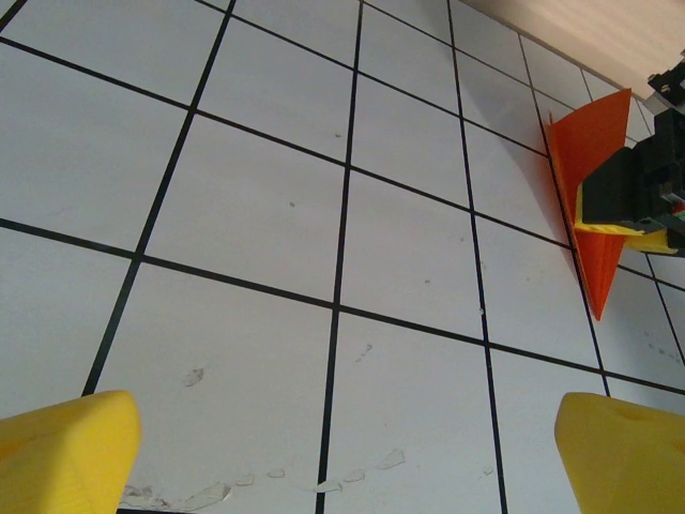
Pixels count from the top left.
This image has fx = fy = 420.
the spot at pixel (x=364, y=185) or the spot at pixel (x=211, y=152) farther away - The spot at pixel (x=364, y=185).
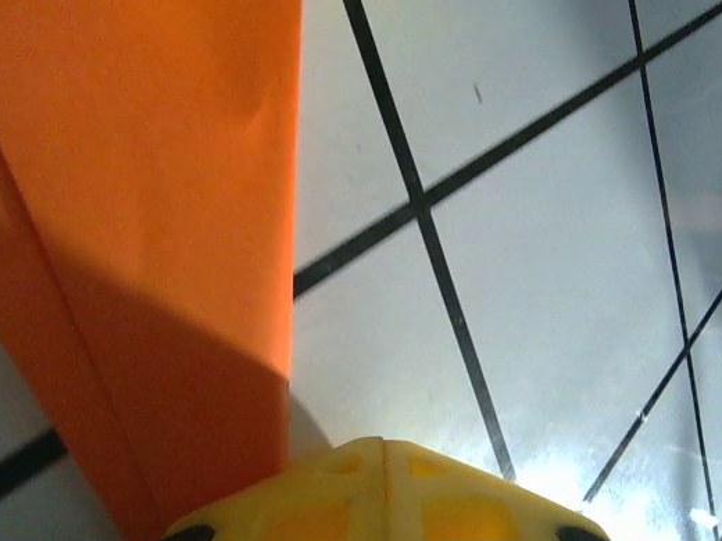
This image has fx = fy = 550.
the spot at pixel (x=497, y=128) or the spot at pixel (x=347, y=68) farther away - The spot at pixel (x=497, y=128).
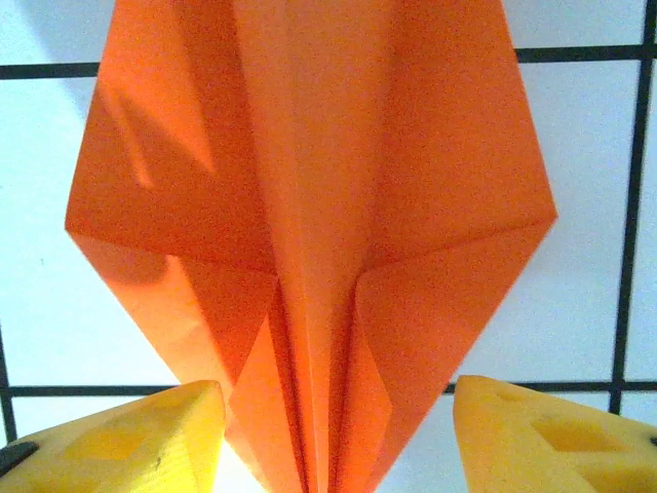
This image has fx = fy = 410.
the spot at pixel (x=144, y=276) or the spot at pixel (x=577, y=219) farther away - The spot at pixel (x=577, y=219).
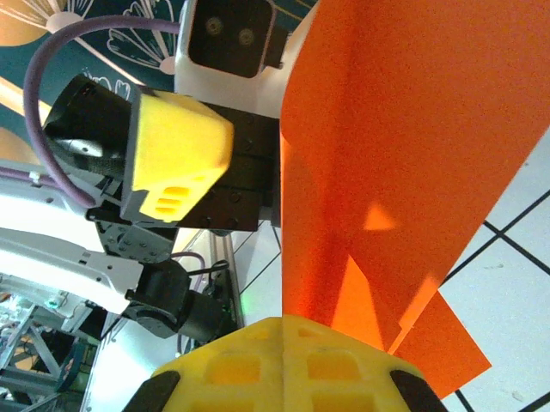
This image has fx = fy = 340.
the spot at pixel (x=258, y=137) or the spot at pixel (x=335, y=342) farther away - The spot at pixel (x=258, y=137).
